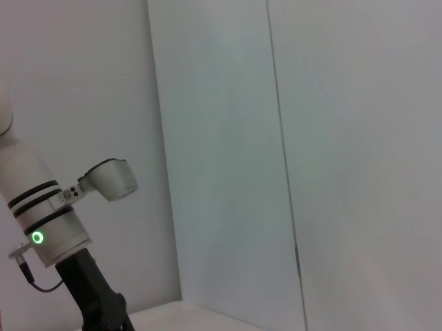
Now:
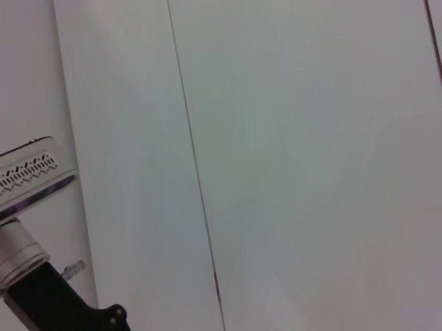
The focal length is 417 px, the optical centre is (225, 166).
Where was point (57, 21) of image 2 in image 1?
out of view
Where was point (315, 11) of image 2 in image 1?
out of view
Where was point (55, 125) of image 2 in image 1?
[141, 82]
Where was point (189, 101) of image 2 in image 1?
[277, 56]
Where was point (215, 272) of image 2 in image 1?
[296, 249]
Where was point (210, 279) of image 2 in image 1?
[291, 255]
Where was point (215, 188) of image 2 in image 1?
[301, 157]
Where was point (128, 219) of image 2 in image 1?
[208, 182]
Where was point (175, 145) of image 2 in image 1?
[259, 107]
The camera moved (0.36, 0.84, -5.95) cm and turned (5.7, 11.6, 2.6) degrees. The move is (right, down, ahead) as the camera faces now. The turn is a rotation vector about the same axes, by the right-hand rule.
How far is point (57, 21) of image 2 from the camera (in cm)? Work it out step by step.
In image 1: out of view, so can't triangulate
Depth: about 93.0 cm
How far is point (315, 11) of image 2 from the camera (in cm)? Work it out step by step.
In image 1: out of view, so can't triangulate
Depth: about 45.9 cm
